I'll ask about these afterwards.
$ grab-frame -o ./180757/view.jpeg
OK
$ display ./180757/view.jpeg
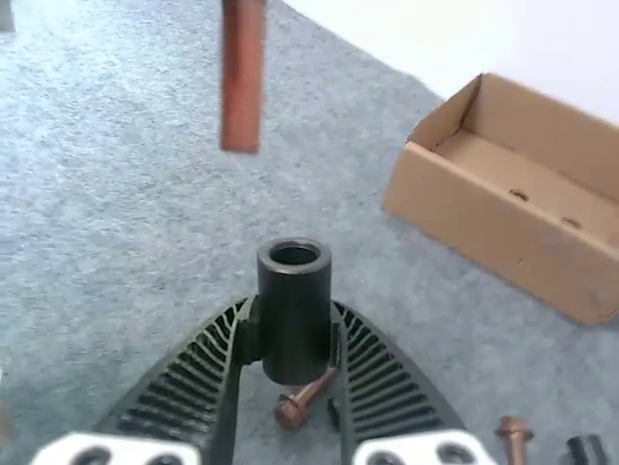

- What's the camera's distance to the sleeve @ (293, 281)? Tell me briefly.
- Its depth is about 111 mm.
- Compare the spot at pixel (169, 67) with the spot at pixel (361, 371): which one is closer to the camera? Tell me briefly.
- Going with the spot at pixel (361, 371).
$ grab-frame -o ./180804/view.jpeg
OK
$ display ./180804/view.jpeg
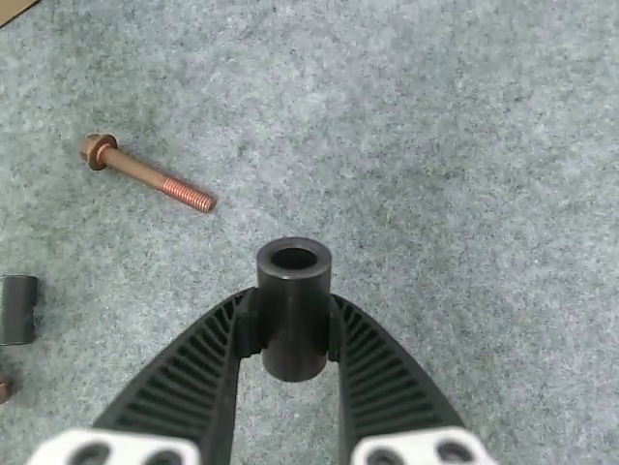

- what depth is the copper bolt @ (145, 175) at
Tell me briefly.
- 229 mm, roughly.
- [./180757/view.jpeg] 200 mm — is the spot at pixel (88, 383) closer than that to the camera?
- No
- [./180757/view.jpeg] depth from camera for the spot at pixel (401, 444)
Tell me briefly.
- Close to 74 mm.
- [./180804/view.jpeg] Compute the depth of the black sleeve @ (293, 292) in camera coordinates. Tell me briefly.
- Its depth is about 111 mm.
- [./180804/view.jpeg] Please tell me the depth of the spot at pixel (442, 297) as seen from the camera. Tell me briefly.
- Estimated at 216 mm.
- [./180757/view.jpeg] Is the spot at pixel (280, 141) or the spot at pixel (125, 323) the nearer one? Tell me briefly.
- Looks like the spot at pixel (125, 323).
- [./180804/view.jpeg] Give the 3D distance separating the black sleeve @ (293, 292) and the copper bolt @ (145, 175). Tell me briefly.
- It comes to 152 mm.
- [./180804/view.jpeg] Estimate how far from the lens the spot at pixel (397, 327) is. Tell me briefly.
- Approximately 215 mm.
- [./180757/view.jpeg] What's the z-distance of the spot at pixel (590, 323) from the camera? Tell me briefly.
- It's about 321 mm away.
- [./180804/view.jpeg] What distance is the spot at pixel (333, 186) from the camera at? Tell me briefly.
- The spot at pixel (333, 186) sits about 230 mm away.
